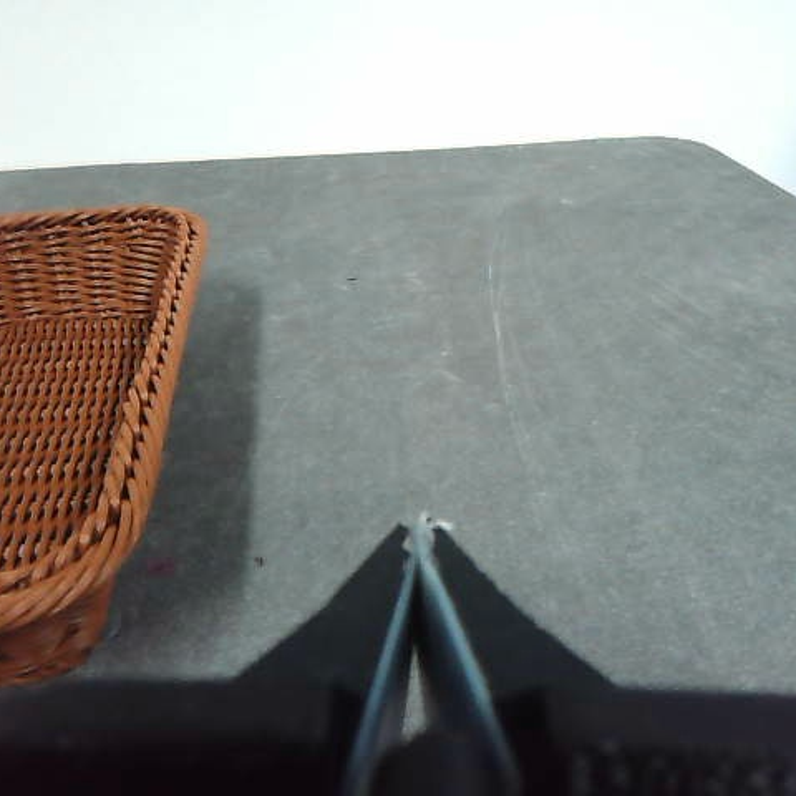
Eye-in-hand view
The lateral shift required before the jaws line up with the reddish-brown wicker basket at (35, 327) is 0.211m to the left.
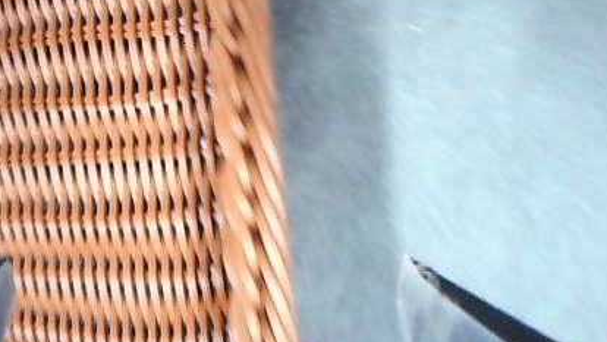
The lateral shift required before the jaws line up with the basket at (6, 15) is 0.077m to the left.
